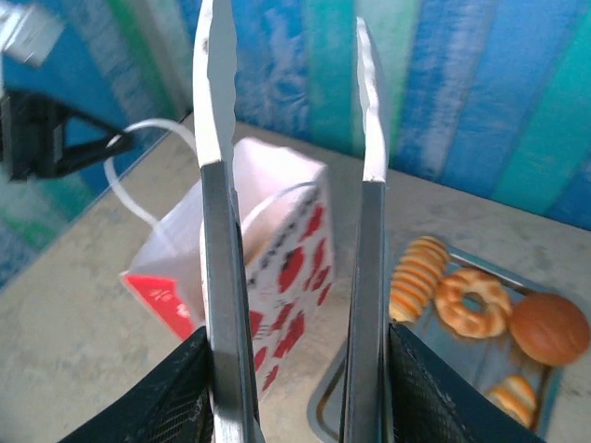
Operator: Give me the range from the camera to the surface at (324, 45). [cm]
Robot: It's about 62.6 centimetres away.
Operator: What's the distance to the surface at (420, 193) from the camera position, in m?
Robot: It's about 0.685 metres away.
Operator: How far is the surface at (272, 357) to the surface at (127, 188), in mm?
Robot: About 512 millimetres, straight-line.
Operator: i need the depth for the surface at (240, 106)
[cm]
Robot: It's about 85.2 centimetres away.
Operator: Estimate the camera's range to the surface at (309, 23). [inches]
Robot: 24.1 inches, roughly.
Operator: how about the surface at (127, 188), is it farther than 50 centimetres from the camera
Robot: Yep
